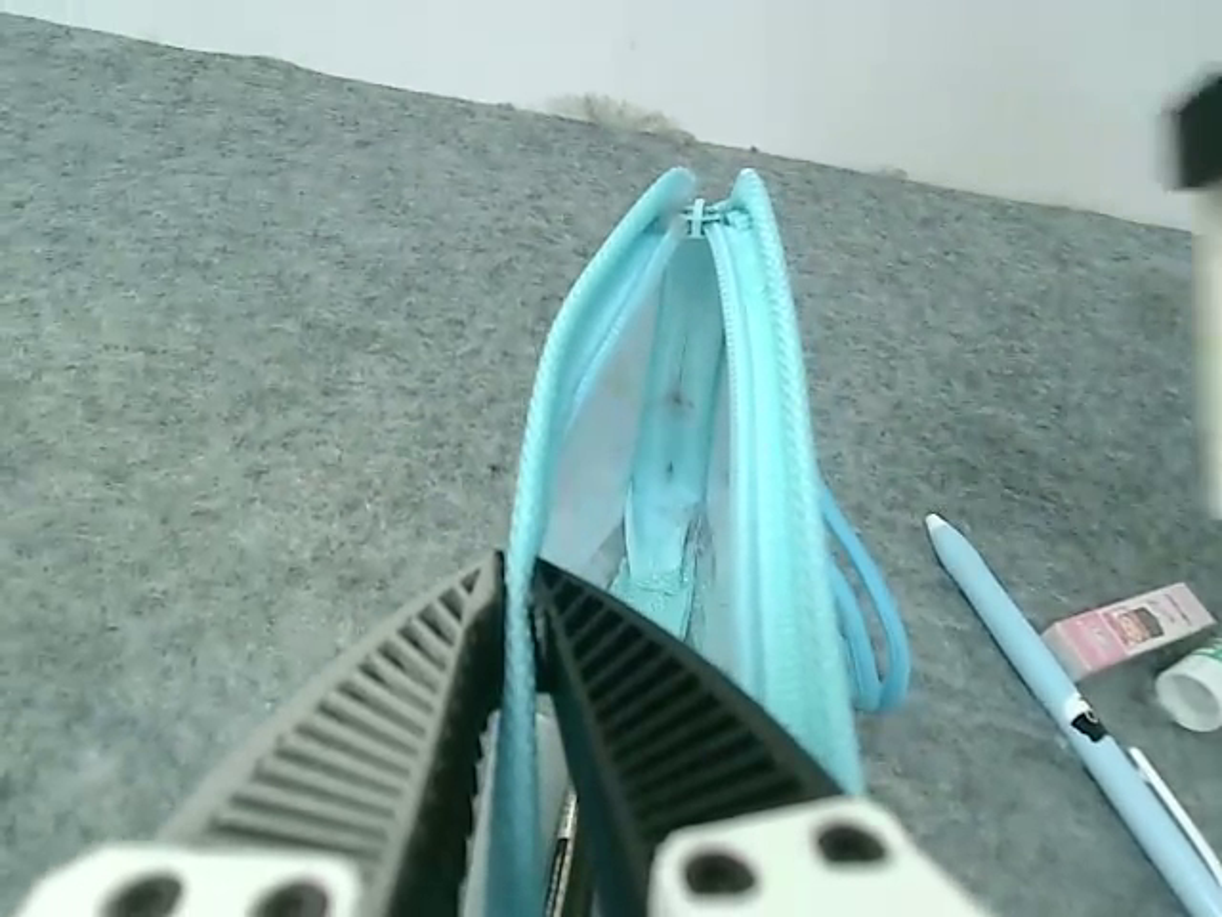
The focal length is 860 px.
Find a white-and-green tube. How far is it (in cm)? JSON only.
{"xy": [1194, 684], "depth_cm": 32.9}
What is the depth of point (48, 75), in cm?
49.7
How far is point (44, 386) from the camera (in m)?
0.365
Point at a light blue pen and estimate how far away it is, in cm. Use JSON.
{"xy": [1060, 698], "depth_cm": 32.7}
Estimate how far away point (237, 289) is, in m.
0.427
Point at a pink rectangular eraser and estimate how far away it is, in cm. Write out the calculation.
Pixel: (1127, 627)
Opposite edges: (1117, 602), (1138, 654)
Apparent size = sqrt((1138 - 1117)**2 + (654 - 602)**2) = 56 px
True size ~ 2.2 cm
Depth = focal length * true size / apparent size = 860 * 2.2 / 56 = 33.8 cm
